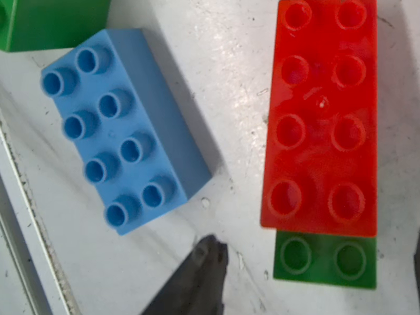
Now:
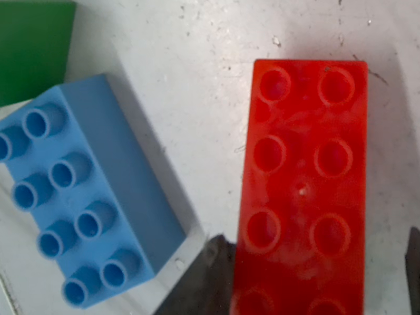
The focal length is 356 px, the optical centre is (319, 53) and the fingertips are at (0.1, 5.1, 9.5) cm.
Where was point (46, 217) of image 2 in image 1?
[89, 149]
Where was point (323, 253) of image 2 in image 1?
[342, 147]
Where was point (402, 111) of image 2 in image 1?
[406, 52]
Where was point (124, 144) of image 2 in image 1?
[158, 87]
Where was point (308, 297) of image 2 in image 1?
[330, 183]
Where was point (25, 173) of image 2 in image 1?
[73, 109]
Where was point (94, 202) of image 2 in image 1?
[135, 133]
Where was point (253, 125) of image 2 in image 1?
[279, 49]
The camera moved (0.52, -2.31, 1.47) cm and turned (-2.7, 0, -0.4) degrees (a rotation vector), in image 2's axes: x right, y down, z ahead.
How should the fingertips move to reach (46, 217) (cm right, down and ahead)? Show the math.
Same point in image 1: (89, 149)
Lens distortion: small
With the camera's turn undone = (89, 149) rotated by (2.7, 0, 0.4) degrees = (91, 130)
Disparity in y = 130 - 217 = -87 px
Pixels from centre = 130 - 53 = 77 px
Depth = (focal length · move down - pixels from centre · move ahead) / disparity = (356 · (-2.31) - 77 · 1.47) / (-87) = (-822.36 - 113.19) / (-87) = -935.55 / (-87) = 10.8 cm
Right of the camera ≈ -8.3 cm
Down from the camera ≈ 4.6 cm
Offset = (right, down, depth) - fingertips = (-8.3, 4.6, 10.8) - (0.1, 5.1, 9.5) = (-8.4, -0.5, 1.3) cm
If I closed now, would that point be between the fingertips? no
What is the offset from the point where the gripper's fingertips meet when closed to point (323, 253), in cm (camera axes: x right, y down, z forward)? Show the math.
Same point in image 1: (342, 147)
Lens distortion: small
With the camera's turn undone = (342, 147) rotated by (2.7, 0, 0.4) degrees = (341, 129)
Disparity in y = 129 - 253 = -124 px
Pixels from centre = 129 - 53 = 76 px
Depth = (focal length · move down - pixels from centre · move ahead) / disparity = (356 · (-2.31) - 76 · 1.47) / (-124) = (-822.36 - 111.72) / (-124) = -934.08 / (-124) = 7.5 cm
Right of the camera ≈ 0.1 cm
Down from the camera ≈ 3.9 cm
Offset = (right, down, depth) - fingertips = (0.1, 3.9, 7.5) - (0.1, 5.1, 9.5) = (0.0, -1.2, -2.0) cm
If I closed now, would that point be between the fingertips? no
